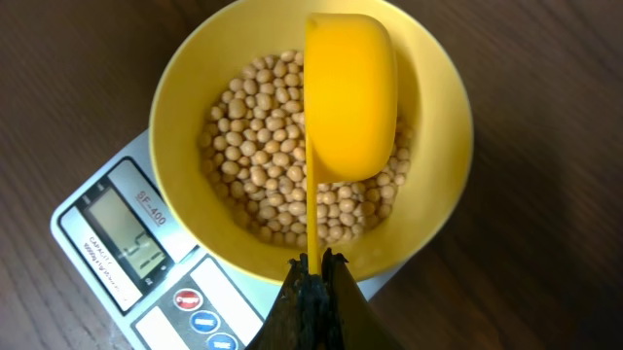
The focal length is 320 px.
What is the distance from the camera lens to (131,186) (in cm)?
17.4

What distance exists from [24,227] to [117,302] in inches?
3.25

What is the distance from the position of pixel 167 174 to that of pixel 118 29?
164 mm

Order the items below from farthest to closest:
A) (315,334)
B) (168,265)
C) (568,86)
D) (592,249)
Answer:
(568,86), (592,249), (168,265), (315,334)

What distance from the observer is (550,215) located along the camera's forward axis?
193 millimetres

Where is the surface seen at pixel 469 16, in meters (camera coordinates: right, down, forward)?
(0.117, -0.114, 0.226)

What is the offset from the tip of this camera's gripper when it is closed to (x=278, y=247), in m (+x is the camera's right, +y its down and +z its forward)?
(-0.013, -0.002, 0.044)

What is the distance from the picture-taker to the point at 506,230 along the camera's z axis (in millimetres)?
190

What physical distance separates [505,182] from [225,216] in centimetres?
17.2

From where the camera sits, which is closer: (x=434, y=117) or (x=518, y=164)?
(x=434, y=117)

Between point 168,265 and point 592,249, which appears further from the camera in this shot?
point 592,249

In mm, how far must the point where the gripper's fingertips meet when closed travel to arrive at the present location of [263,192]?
63

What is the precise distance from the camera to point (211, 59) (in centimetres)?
13.8

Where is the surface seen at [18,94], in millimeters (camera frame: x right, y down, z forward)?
(-194, -52, 209)

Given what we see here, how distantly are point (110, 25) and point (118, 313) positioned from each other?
0.630ft

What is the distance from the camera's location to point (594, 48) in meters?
0.22

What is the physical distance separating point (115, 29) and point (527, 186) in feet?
0.97

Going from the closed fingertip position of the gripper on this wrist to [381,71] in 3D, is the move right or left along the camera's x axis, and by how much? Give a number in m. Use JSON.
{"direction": "right", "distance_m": 0.024}

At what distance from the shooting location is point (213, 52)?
0.448 ft

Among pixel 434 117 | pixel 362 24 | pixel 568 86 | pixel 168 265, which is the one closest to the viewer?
pixel 362 24

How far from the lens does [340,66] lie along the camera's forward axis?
0.10 meters

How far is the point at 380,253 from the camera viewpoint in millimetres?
123

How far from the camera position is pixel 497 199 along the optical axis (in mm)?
195

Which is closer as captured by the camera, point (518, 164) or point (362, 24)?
point (362, 24)

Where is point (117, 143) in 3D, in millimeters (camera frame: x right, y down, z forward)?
(-123, -19, 201)

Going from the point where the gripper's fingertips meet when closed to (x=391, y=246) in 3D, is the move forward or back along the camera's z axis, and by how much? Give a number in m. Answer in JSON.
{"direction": "forward", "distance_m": 0.029}

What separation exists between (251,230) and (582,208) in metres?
0.20
